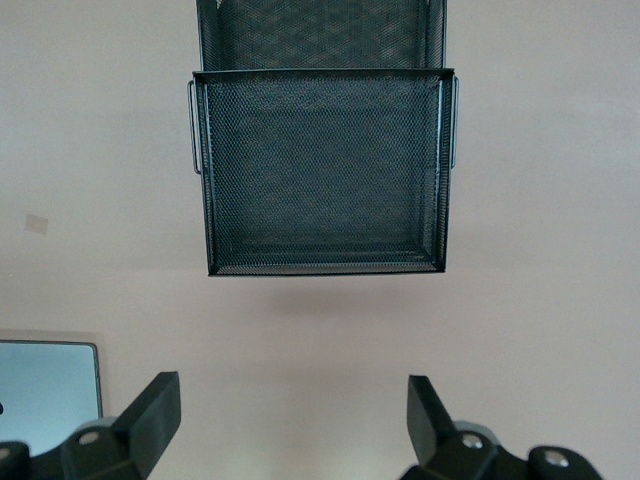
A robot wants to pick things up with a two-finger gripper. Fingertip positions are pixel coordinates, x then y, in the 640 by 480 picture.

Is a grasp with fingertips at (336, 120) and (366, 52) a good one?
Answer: Yes

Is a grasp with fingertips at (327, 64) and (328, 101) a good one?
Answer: Yes

